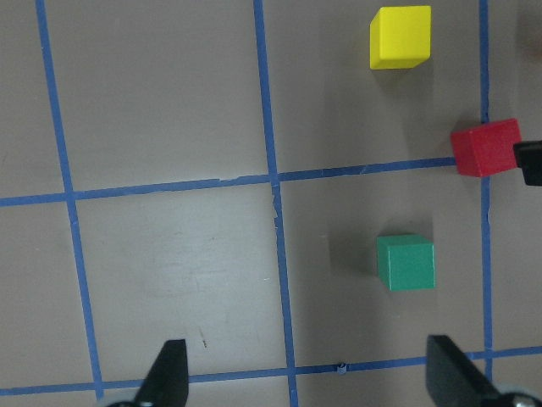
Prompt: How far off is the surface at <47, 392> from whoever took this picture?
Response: 48.9 cm

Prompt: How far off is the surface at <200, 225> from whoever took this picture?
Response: 46.0 cm

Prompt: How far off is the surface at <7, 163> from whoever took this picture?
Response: 45.3 cm

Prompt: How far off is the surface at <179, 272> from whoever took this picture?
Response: 46.7 cm

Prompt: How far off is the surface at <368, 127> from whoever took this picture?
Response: 44.3 cm

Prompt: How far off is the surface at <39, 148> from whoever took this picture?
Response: 45.0 cm

